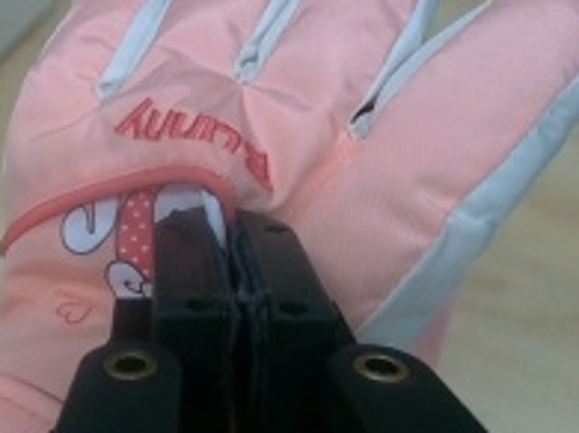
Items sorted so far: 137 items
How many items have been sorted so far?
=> So far, 137 items have been sorted.
Pixel 117,395 and pixel 135,176: which is further from the camera?
=> pixel 135,176
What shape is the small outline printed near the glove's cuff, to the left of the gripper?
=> A heart.
distance camera the pink ski glove seen at 268,134
Give it in centimetres.
=> 13.7 cm
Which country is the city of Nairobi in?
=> Nairobi is in Kenya.
Distance from pixel 135,176 to the pink ski glove seen at 268,134? Give it in centimetres.
=> 2.9 cm
Pixel 173,167 closer than 10 cm to the lens? Reply YES or NO.
=> NO
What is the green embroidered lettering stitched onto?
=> A glove, but the lettering is red.
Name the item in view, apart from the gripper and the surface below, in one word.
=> Glove
